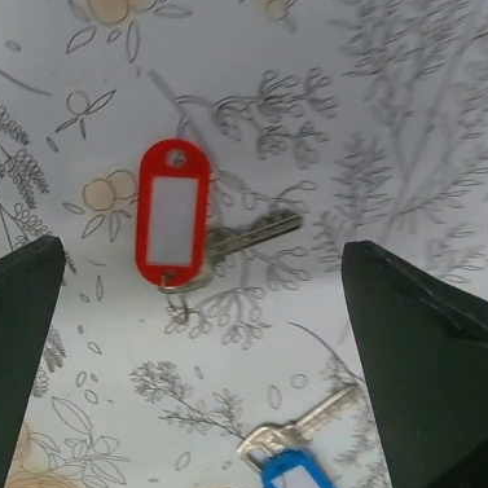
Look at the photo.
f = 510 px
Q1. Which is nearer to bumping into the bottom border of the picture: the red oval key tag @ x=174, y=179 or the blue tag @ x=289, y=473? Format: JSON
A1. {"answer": "the blue tag"}

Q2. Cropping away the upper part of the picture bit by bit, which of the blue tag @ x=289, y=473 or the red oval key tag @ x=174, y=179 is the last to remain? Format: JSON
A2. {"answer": "the blue tag"}

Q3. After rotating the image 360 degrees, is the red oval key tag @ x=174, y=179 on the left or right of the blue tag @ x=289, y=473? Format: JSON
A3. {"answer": "left"}

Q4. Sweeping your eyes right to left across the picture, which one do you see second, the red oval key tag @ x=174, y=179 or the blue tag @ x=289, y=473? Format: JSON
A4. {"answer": "the red oval key tag"}

